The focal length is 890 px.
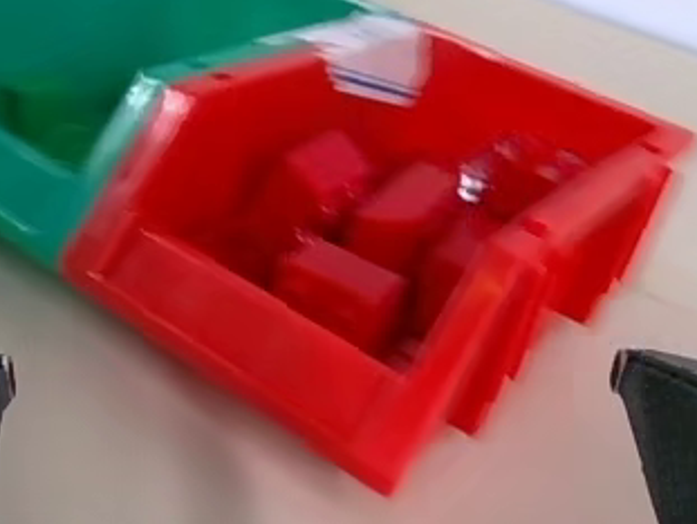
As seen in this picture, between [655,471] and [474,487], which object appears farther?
[474,487]

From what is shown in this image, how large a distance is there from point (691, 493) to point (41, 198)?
0.740 ft

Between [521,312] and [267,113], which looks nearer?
[521,312]

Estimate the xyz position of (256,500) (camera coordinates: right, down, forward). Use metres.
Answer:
(-0.025, 0.065, 0.235)

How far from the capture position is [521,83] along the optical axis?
0.34m

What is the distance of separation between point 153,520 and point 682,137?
221 millimetres

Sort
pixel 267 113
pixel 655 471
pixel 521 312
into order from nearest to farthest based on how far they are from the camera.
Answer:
pixel 655 471 → pixel 521 312 → pixel 267 113

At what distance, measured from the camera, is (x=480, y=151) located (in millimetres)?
348

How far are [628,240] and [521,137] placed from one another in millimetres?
65

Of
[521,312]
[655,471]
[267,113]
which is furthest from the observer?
[267,113]

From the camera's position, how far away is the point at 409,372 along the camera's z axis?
0.22 meters

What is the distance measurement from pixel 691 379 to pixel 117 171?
0.20m

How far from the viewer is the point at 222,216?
29.5cm

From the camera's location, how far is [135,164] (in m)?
0.26

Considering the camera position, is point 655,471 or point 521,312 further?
point 521,312

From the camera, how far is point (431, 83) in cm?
35.5

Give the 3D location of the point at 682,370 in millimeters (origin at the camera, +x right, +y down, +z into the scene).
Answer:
(33, 11, 91)

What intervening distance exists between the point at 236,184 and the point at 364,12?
0.11 m

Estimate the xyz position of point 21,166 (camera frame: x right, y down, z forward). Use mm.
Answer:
(-103, -30, 274)

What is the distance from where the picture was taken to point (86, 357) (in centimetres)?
27.5

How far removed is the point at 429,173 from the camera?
0.32m

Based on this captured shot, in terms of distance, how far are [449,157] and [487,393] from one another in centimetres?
13.3

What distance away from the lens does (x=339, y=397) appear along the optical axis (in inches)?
8.92
